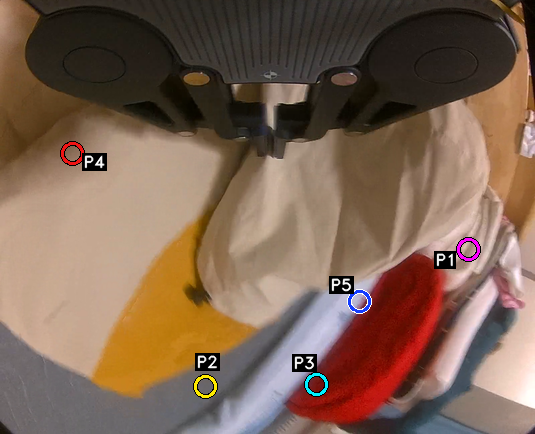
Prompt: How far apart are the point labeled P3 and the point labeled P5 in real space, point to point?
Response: The point labeled P3 and the point labeled P5 sit about 9.8 inches from each other.

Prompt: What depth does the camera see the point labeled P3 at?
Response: The scene depth at the point labeled P3 is 19.8 inches.

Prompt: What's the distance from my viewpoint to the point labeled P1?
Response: The depth of the point labeled P1 is 27.8 inches.

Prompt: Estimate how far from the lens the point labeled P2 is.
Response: The depth of the point labeled P2 is 12.8 inches.

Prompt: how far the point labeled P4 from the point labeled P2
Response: The distance separating the point labeled P4 and the point labeled P2 is roughly 15.2 inches.

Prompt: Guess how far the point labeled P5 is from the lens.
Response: The point labeled P5 is at a depth of 23.9 inches.

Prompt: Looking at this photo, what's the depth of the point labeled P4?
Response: The point labeled P4 appears at a camera distance of 5.2 inches.

